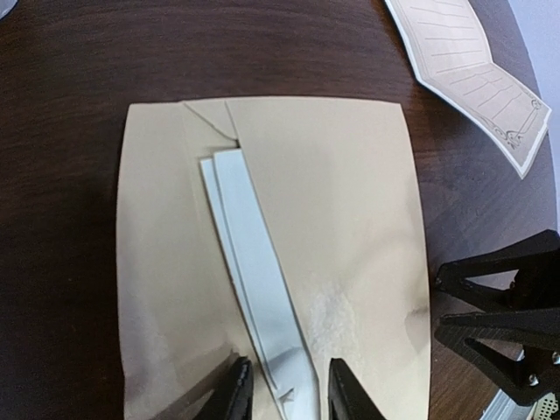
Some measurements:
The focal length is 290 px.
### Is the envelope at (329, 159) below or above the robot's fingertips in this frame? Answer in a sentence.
The envelope at (329, 159) appears above the robot's fingertips in the frame.

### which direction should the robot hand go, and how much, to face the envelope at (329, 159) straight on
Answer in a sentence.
Translate 1.5cm to the right and 6.1cm up.

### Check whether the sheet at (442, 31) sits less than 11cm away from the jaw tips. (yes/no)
No

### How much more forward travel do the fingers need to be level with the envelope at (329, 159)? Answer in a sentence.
I'd say 5.0cm.

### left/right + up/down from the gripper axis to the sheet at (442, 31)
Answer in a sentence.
Move 11.5cm to the right and 14.6cm up.

